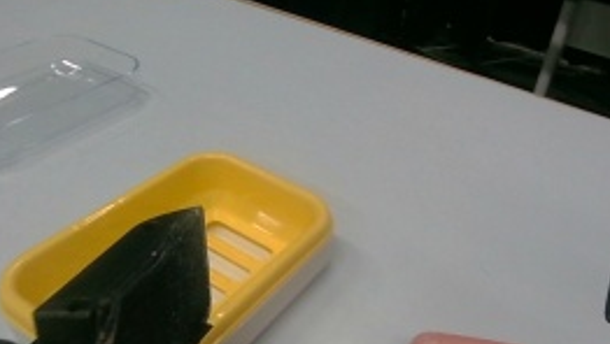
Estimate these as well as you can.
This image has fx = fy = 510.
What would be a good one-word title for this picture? Tabletop
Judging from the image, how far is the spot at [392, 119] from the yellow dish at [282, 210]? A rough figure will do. 6 inches
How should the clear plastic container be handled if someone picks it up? Gently, without squeezing it.
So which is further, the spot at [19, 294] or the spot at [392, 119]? The spot at [392, 119]
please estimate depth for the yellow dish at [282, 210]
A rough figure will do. 11 inches
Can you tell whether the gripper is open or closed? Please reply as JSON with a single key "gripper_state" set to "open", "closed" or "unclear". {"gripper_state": "unclear"}
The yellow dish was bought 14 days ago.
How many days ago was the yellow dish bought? The yellow dish was bought 14 days ago.
